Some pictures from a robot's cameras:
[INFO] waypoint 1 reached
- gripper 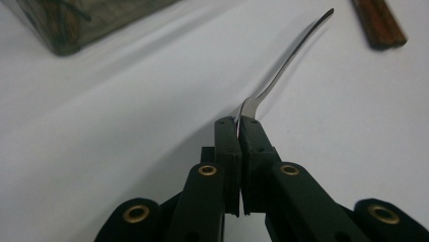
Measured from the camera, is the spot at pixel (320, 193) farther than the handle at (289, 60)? no
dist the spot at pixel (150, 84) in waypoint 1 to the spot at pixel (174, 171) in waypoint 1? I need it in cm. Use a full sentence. The 3D distance between the spot at pixel (150, 84) in waypoint 1 and the spot at pixel (174, 171) in waypoint 1 comes to 5.9 cm.
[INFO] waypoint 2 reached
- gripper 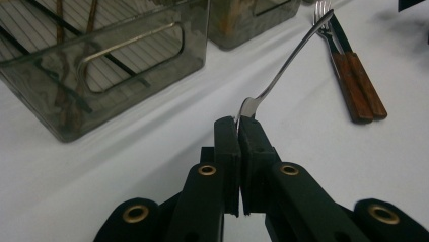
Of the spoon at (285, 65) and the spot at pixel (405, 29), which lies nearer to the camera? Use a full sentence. Looking at the spoon at (285, 65) and the spot at pixel (405, 29), the camera sits closer to the spoon at (285, 65).
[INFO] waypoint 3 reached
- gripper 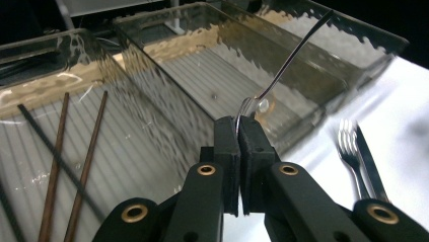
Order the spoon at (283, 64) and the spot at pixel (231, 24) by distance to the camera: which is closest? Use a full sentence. Of the spoon at (283, 64) and the spot at pixel (231, 24), the shallower in depth is the spoon at (283, 64).
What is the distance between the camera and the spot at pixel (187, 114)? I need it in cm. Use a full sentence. Looking through the camera, the spot at pixel (187, 114) is about 21.6 cm away.
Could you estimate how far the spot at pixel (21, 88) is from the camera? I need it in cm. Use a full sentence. As far as I can tell, the spot at pixel (21, 88) is 26.0 cm from the camera.
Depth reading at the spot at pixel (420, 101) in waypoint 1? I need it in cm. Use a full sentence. The distance between the lens and the spot at pixel (420, 101) in waypoint 1 is 17.3 cm.
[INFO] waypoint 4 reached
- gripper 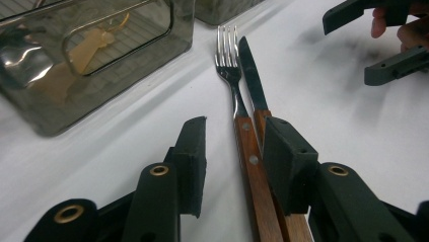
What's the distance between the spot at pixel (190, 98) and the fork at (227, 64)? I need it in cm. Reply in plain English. Straight-line distance, the spot at pixel (190, 98) to the fork at (227, 64): 5.7 cm.
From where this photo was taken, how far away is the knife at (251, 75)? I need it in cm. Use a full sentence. In camera coordinates, the knife at (251, 75) has a depth of 19.9 cm.
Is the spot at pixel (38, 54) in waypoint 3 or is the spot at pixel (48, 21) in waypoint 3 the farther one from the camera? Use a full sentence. Between the spot at pixel (38, 54) in waypoint 3 and the spot at pixel (48, 21) in waypoint 3, the more distant from the lens is the spot at pixel (48, 21) in waypoint 3.
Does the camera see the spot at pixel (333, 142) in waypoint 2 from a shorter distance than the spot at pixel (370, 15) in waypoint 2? yes
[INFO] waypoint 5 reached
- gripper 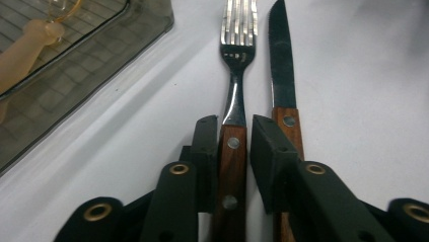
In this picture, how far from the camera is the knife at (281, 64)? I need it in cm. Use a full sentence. Measured from the camera, the knife at (281, 64) is 13.1 cm away.
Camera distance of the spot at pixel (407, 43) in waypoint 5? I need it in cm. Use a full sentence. Measured from the camera, the spot at pixel (407, 43) in waypoint 5 is 14.8 cm away.
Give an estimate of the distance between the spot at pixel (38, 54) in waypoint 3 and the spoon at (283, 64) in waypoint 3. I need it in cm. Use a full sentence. distance from the spot at pixel (38, 54) in waypoint 3 to the spoon at (283, 64) in waypoint 3 is roughly 29.6 cm
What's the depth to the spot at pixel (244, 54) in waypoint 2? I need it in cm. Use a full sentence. In camera coordinates, the spot at pixel (244, 54) in waypoint 2 has a depth of 25.2 cm.
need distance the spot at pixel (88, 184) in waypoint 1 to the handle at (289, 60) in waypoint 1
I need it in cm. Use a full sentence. As the crow flies, the spot at pixel (88, 184) in waypoint 1 to the handle at (289, 60) in waypoint 1 is 15.8 cm.
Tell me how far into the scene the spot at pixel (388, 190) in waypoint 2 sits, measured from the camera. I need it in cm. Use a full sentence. Looking through the camera, the spot at pixel (388, 190) in waypoint 2 is about 16.8 cm away.
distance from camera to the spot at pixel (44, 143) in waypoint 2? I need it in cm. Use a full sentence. In camera coordinates, the spot at pixel (44, 143) in waypoint 2 has a depth of 16.4 cm.
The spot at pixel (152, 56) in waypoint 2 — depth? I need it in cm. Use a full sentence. The distance between the camera and the spot at pixel (152, 56) in waypoint 2 comes out to 22.9 cm.
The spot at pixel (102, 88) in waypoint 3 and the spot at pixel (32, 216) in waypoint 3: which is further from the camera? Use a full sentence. Looking at the spot at pixel (102, 88) in waypoint 3 and the spot at pixel (32, 216) in waypoint 3, the one further back is the spot at pixel (102, 88) in waypoint 3.
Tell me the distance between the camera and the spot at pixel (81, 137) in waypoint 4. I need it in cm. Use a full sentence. Seen from the camera, the spot at pixel (81, 137) in waypoint 4 lies at a depth of 14.5 cm.
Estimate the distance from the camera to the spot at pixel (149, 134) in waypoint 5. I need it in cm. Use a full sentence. The depth of the spot at pixel (149, 134) in waypoint 5 is 11.5 cm.
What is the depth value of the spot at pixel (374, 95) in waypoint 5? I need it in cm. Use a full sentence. Along the camera's viewing axis, the spot at pixel (374, 95) in waypoint 5 is 12.7 cm out.
